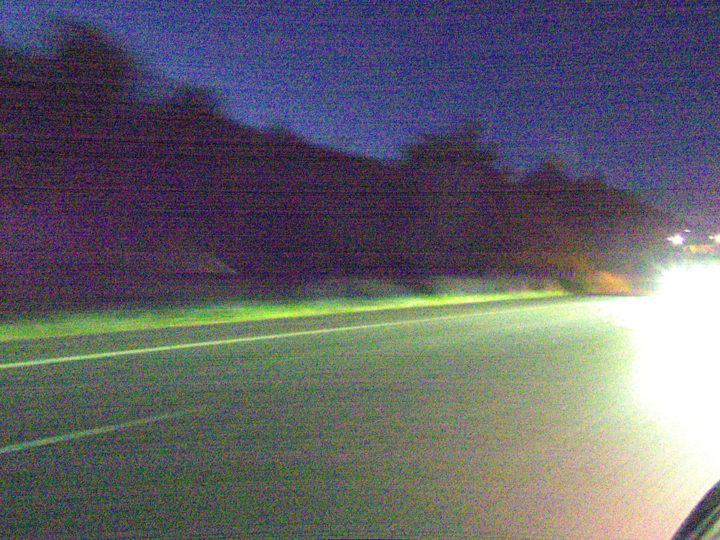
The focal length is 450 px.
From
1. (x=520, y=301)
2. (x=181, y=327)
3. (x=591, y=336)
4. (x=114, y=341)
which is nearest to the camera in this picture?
(x=114, y=341)

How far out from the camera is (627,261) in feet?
135

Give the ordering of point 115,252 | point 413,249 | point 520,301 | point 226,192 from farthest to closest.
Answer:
1. point 413,249
2. point 520,301
3. point 226,192
4. point 115,252

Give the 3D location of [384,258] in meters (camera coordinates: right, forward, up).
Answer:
(1.23, 22.59, 0.53)

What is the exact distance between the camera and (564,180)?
40287mm

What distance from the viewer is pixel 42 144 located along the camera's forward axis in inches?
638

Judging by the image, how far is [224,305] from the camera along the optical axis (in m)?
12.5

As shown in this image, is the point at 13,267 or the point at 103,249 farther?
the point at 103,249

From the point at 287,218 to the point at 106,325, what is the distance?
9588 mm

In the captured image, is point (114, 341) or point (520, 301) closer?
point (114, 341)

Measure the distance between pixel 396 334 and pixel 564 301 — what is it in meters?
12.2

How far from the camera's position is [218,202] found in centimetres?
1800

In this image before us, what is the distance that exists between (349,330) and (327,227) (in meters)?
10.4

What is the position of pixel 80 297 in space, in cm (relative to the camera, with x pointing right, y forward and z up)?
(-659, 1065, -62)

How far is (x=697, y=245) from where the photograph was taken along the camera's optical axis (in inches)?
995

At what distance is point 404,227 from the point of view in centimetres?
2629

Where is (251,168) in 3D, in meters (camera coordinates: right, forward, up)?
(-4.94, 20.46, 4.48)

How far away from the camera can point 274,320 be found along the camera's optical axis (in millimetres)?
12182

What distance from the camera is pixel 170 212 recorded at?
16.0 meters

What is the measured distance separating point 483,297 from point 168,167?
14.4m

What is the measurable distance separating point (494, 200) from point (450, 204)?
705 cm

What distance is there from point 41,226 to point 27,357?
8.84 meters

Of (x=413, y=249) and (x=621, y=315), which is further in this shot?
(x=413, y=249)
